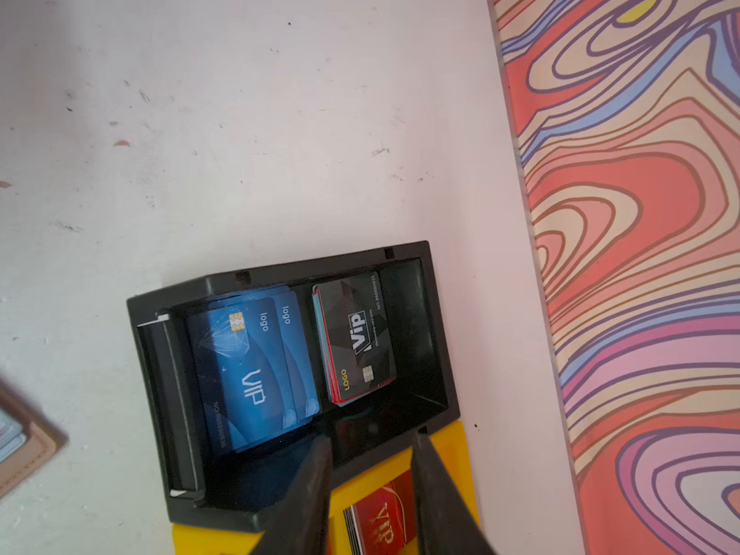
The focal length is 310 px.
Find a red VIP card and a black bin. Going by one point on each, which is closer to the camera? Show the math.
Red VIP card: pixel (379, 519), depth ≈ 24.4 cm
Black bin: pixel (225, 492), depth ≈ 17.1 cm
Compare the depths: 17.1 < 24.4
Closer: black bin
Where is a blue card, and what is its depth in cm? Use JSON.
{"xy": [286, 299], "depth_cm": 22.4}
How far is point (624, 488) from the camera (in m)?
0.387
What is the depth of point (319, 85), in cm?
27.1
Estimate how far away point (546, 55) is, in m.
0.377
